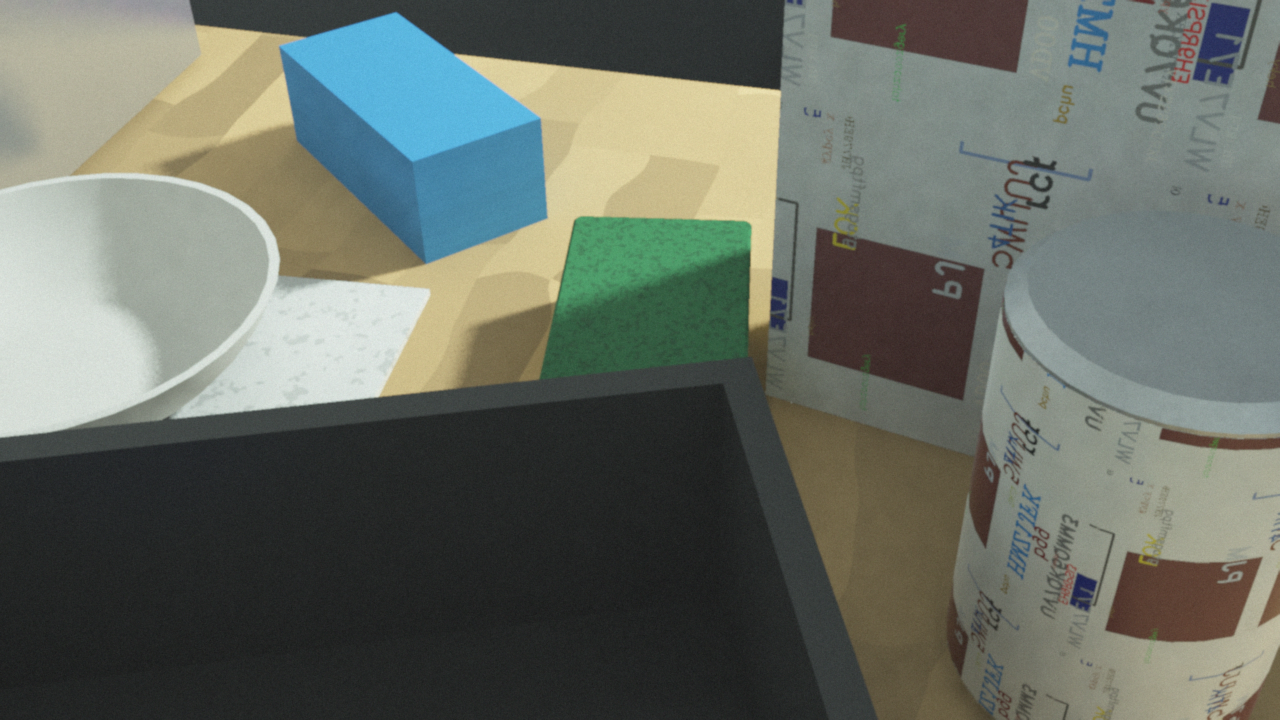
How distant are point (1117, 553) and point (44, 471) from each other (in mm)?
226

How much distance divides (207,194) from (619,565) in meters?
0.207

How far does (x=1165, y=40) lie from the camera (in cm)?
31.2

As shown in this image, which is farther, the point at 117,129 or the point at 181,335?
the point at 117,129

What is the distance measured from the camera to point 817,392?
41.9 cm

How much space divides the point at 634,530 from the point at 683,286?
0.105 m

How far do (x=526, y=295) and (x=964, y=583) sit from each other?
0.202 metres

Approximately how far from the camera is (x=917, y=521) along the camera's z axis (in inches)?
15.18

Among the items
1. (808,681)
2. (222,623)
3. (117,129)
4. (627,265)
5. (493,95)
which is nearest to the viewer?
(808,681)

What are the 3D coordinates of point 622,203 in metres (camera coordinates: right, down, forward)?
(-0.007, -0.058, 0.520)

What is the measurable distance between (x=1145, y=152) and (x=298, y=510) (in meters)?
0.215

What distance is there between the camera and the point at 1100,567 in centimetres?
28.1

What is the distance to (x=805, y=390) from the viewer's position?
0.420 meters

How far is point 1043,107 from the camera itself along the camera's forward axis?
33.4 cm

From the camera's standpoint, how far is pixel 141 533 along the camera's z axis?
12.50 inches

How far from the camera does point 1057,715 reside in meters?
0.311

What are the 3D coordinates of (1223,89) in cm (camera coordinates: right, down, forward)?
(13.1, -6.1, 31.2)

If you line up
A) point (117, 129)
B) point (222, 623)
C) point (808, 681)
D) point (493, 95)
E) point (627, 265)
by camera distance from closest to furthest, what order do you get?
point (808, 681), point (222, 623), point (627, 265), point (493, 95), point (117, 129)

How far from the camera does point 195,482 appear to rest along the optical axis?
1.019 feet

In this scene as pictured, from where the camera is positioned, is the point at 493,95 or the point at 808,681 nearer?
the point at 808,681

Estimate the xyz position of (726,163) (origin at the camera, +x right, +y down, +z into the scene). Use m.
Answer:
(0.034, -0.076, 0.541)

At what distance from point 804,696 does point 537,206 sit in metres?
0.281

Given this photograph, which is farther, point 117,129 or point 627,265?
point 117,129
